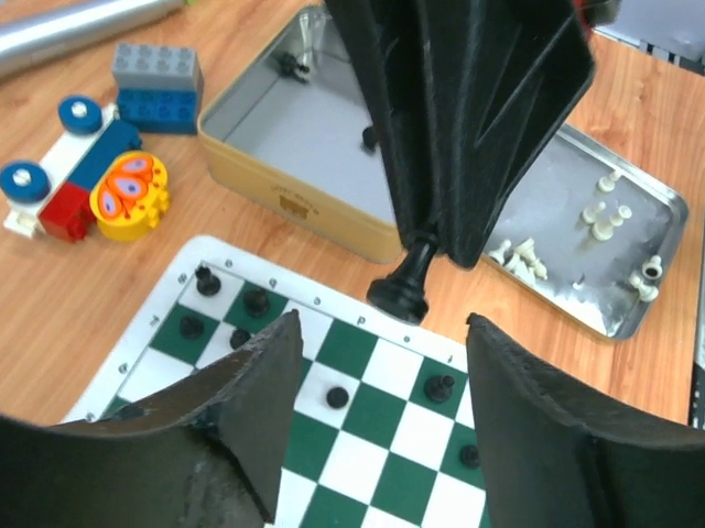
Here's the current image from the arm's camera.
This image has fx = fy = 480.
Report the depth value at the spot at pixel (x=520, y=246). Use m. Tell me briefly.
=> Looking through the camera, the spot at pixel (x=520, y=246) is about 0.389 m away.
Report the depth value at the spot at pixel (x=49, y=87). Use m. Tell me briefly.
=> Looking through the camera, the spot at pixel (x=49, y=87) is about 0.436 m away.
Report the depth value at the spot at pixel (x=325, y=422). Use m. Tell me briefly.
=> Looking through the camera, the spot at pixel (x=325, y=422) is about 0.332 m away.
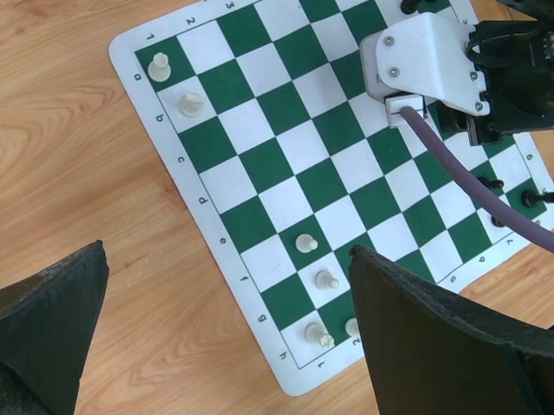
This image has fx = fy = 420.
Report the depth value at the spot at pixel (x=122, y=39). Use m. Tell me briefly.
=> Looking through the camera, the spot at pixel (x=122, y=39) is about 0.325 m away.
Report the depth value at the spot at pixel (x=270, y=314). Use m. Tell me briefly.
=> Looking through the camera, the spot at pixel (x=270, y=314) is about 0.356 m away.
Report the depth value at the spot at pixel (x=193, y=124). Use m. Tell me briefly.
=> Looking through the camera, the spot at pixel (x=193, y=124) is about 0.340 m away.
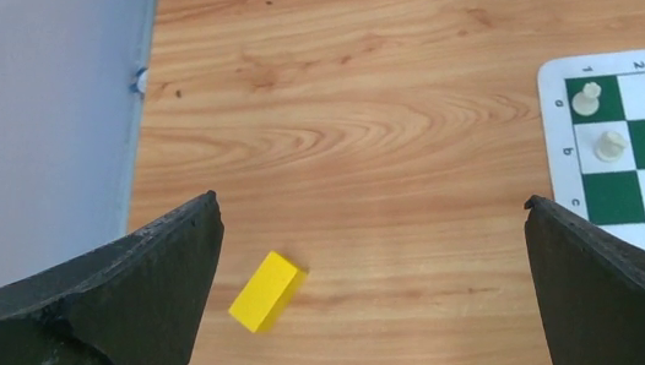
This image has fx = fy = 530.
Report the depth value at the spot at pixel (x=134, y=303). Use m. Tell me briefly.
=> Looking through the camera, the spot at pixel (x=134, y=303) is about 0.101 m away.
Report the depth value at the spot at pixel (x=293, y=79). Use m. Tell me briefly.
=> Looking through the camera, the spot at pixel (x=293, y=79) is about 0.434 m away.
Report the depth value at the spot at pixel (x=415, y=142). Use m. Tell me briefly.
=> Looking through the camera, the spot at pixel (x=415, y=142) is about 0.392 m away.
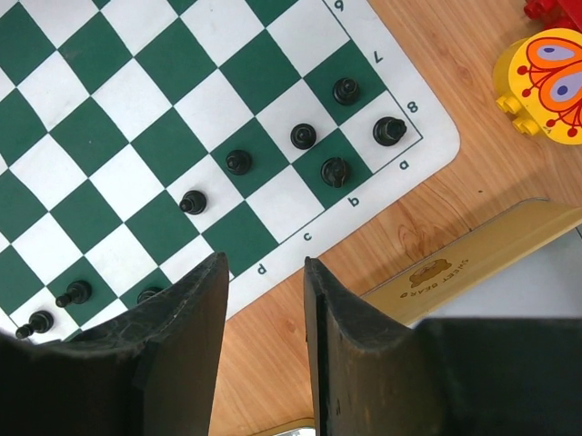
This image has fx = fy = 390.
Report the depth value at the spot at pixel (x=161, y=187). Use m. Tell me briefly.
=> Looking through the camera, the spot at pixel (x=161, y=187) is about 0.250 m away.
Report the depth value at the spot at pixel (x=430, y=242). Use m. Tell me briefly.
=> Looking through the camera, the spot at pixel (x=430, y=242) is about 0.252 m away.
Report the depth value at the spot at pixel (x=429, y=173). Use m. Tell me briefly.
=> Looking through the camera, the spot at pixel (x=429, y=173) is about 0.244 m away.
